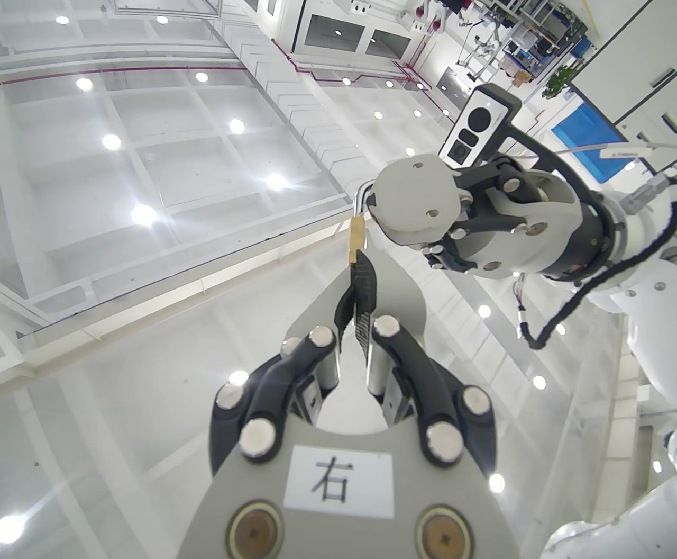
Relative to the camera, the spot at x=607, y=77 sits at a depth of 108 cm.
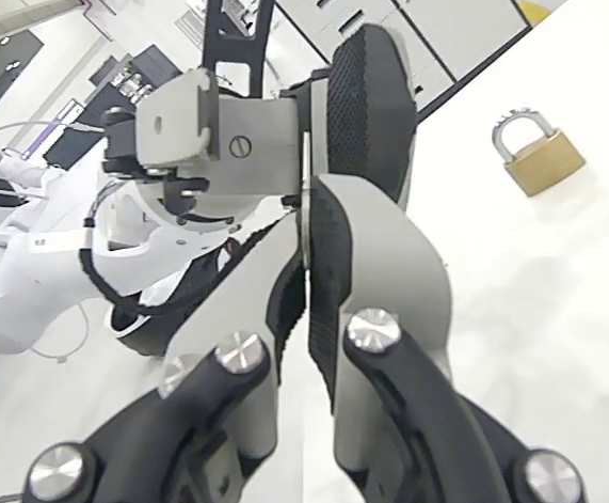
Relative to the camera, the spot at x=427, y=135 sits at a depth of 54 cm.
